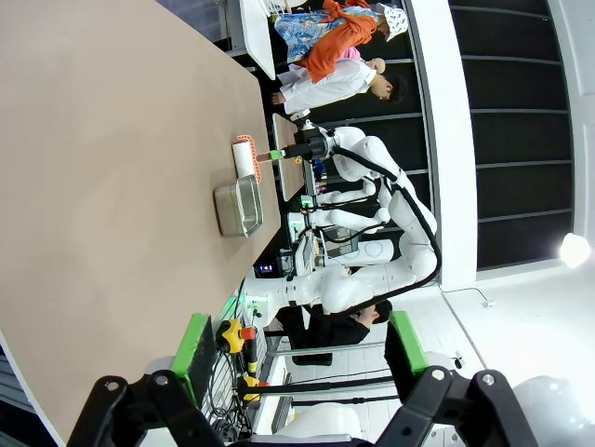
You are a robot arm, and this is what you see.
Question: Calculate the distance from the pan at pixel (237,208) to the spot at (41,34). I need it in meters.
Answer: roughly 0.486m

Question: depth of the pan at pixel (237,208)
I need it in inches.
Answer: roughly 26.3in

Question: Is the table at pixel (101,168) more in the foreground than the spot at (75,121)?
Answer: no

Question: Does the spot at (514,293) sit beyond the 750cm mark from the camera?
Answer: no

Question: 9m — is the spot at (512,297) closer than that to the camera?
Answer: yes

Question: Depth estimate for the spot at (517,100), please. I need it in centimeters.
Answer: roughly 410.2cm

